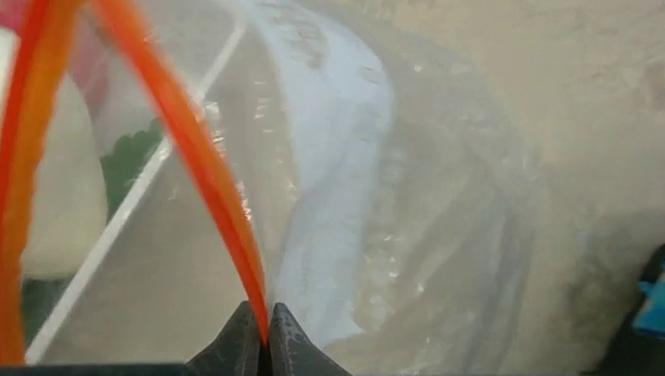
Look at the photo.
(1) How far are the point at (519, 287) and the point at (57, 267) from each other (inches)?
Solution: Around 11.1 in, point to point.
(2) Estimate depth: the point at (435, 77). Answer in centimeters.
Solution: The depth is 38.8 cm.
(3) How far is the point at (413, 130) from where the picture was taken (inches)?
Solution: Roughly 13.9 in from the viewpoint.
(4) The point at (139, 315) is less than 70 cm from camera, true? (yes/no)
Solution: yes
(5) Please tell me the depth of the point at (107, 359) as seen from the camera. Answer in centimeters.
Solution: Maybe 28.1 cm.
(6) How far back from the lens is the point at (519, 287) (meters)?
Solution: 0.370 m, roughly.
